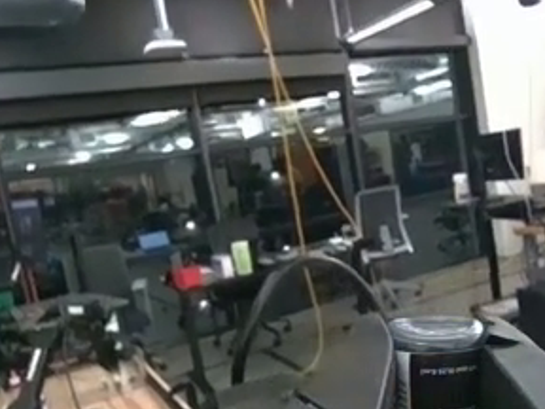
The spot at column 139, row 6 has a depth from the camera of 174.8 in.
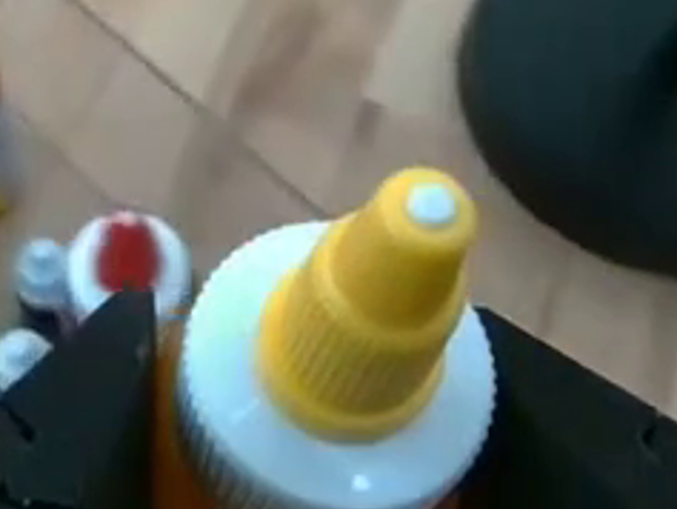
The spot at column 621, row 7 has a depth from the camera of 13.7 in.
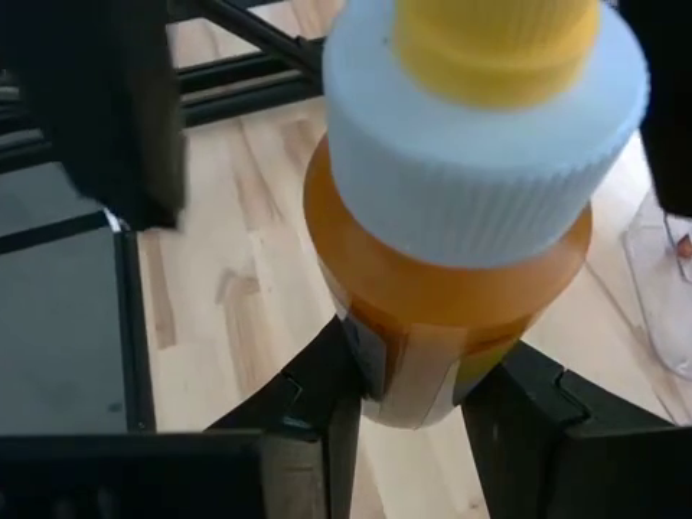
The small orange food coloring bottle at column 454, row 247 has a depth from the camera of 1.8 in.
